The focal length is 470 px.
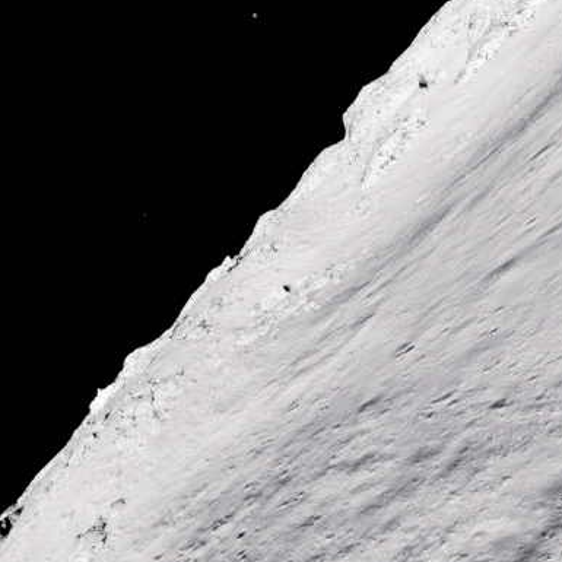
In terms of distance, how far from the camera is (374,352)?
64.5ft

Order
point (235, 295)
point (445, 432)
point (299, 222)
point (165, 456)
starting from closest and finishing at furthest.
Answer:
point (445, 432), point (165, 456), point (235, 295), point (299, 222)

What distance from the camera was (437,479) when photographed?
10.8 meters

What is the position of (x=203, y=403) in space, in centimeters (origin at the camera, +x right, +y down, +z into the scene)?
(-545, 836, 3167)

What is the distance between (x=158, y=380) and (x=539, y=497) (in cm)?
3492

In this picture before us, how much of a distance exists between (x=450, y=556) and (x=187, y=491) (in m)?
17.8

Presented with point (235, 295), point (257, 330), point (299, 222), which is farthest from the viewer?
point (299, 222)

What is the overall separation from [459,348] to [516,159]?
1619 cm

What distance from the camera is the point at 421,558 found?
9258 mm

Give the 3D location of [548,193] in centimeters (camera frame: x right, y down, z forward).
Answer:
(1000, -340, 1969)

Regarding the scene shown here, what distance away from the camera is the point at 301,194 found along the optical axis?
218 feet

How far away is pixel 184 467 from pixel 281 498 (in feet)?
43.1

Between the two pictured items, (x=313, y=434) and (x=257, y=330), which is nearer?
(x=313, y=434)

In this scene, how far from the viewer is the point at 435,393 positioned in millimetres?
13778

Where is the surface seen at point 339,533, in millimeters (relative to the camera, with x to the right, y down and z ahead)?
(1287, 6007, 11643)

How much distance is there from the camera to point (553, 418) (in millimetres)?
10064

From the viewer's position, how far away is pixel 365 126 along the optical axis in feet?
217

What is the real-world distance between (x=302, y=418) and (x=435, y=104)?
4566 centimetres

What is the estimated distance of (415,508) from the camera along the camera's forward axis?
1049 cm

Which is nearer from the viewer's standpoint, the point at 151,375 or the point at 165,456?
the point at 165,456

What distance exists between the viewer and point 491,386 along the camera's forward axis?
12272 mm

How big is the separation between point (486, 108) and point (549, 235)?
32.4 meters

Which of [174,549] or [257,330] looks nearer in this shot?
[174,549]
